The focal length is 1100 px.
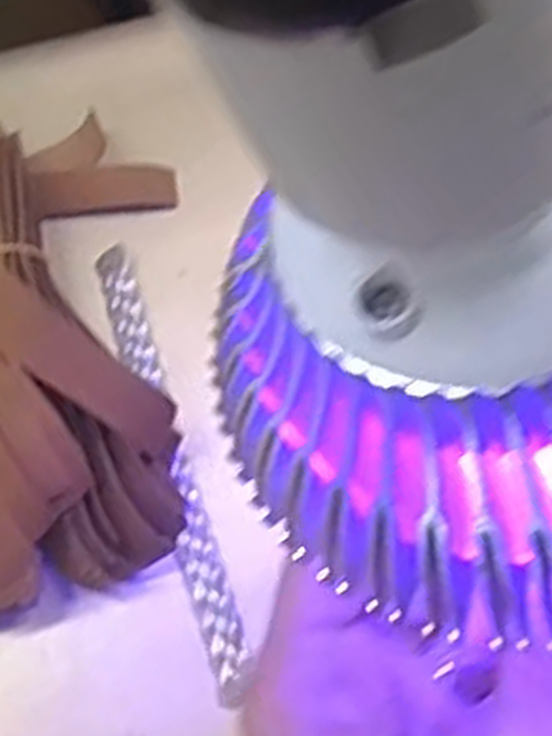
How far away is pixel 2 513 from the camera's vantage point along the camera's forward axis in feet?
1.159

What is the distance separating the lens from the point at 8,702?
0.373 meters

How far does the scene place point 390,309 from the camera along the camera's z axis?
12.3 cm

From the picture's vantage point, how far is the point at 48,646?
37.9 centimetres

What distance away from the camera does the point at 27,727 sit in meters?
0.371

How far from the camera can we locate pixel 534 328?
0.393ft
